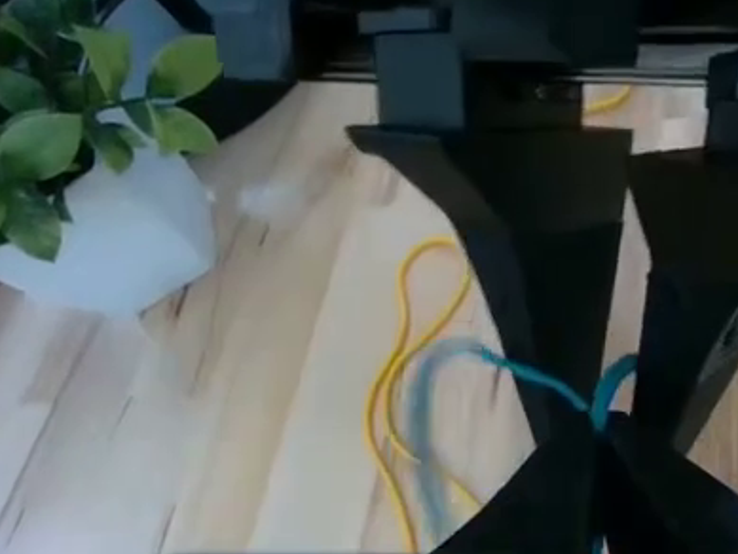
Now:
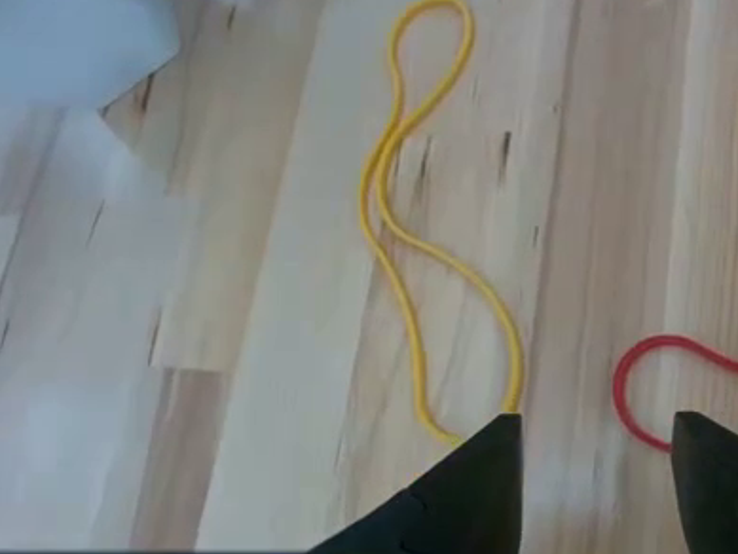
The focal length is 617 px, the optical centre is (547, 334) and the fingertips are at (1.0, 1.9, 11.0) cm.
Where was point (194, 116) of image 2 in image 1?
[222, 323]
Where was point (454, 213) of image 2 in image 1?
[450, 431]
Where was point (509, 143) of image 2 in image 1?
[500, 372]
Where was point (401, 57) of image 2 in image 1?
[408, 288]
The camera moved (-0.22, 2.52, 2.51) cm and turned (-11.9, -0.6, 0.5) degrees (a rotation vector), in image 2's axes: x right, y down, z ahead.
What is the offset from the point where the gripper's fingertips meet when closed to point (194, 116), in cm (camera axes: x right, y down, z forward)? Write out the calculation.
Same point in image 1: (222, 323)
Lens distortion: small
With the camera's turn undone = (222, 323) rotated by (11.9, 0.6, -0.5) degrees = (222, 196)
Disparity in y = 196 - 116 = 80 px
Pixels from centre = 196 - 334 = -138 px
Depth = (focal length · move down - pixels from centre · move ahead) / disparity = (617 · 2.52 - (-138) · 2.51) / 80 = (1554.84 - (-346.38)) / 80 = 1901.22 / 80 = 23.8 cm
Right of the camera ≈ -13.8 cm
Down from the camera ≈ -8.5 cm
From the fingertips = (right, down, depth) - fingertips = (-13.8, -8.5, 23.8) - (1.0, 1.9, 11.0) = (-14.8, -10.4, 12.8) cm
Would the fingertips close on that exact spot? no
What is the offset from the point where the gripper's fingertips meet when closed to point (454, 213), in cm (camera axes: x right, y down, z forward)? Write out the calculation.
Same point in image 1: (450, 431)
Lens distortion: small
With the camera's turn undone = (450, 431) rotated by (11.9, 0.6, -0.5) degrees = (458, 303)
Disparity in y = 303 - 213 = 90 px
Pixels from centre = 303 - 334 = -31 px
Depth = (focal length · move down - pixels from centre · move ahead) / disparity = (617 · 2.52 - (-31) · 2.51) / 90 = (1554.84 - (-77.81)) / 90 = 1632.65 / 90 = 18.1 cm
Right of the camera = (x - centre x) · depth / focal length = (454 - 547) · 18.1 / 617 = -2.7 cm
Down from the camera = (y - centre y) · depth / focal length = (213 - 334) · 18.1 / 617 = -3.5 cm
From the fingertips = (right, down, depth) - fingertips = (-2.7, -3.5, 18.1) - (1.0, 1.9, 11.0) = (-3.7, -5.4, 7.1) cm
Would the fingertips close on that exact spot? no
